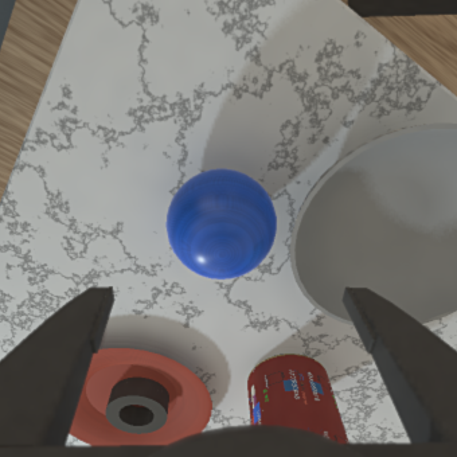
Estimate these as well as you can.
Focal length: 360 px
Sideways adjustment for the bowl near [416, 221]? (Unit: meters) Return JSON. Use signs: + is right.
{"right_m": 0.137}

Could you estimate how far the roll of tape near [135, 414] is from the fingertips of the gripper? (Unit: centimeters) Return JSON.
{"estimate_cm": 27.3}

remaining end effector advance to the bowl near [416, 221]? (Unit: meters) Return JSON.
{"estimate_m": 0.111}

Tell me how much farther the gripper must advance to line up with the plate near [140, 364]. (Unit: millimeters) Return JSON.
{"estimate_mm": 114}

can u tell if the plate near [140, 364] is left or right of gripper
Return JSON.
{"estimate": "left"}

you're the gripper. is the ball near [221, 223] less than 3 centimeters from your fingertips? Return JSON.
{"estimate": false}

